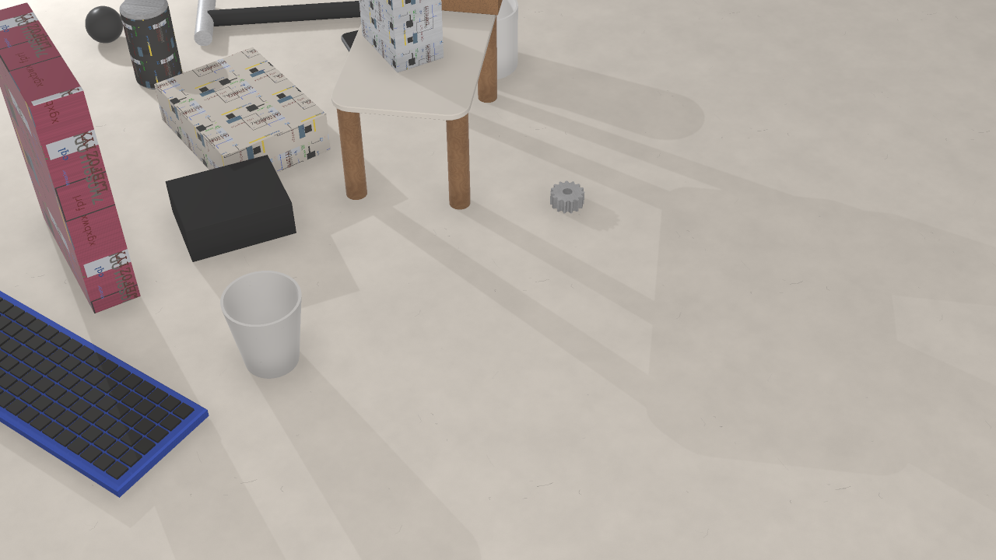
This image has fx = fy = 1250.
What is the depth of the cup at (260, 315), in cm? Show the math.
Physical span ≈ 11.6 cm
Edges: (258, 376), (262, 270)
Apparent span = √((262 − 258)² + (376 − 270)²) = 106 px
Distance from the camera = focal length × physical span ÷ apparent span = 1250 × 11.6 ÷ 106 = 136.8 cm
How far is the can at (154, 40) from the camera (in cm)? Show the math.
Physical span ≈ 6.5 cm
Edges: (128, 47), (174, 36)
Apparent span = √((174 − 128)² + (47 − 36)²) = 47 px
Distance from the camera = focal length × physical span ÷ apparent span = 1250 × 6.5 ÷ 47 = 172.9 cm
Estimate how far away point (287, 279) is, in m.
1.36
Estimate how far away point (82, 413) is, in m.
1.33
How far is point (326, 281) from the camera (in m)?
1.50
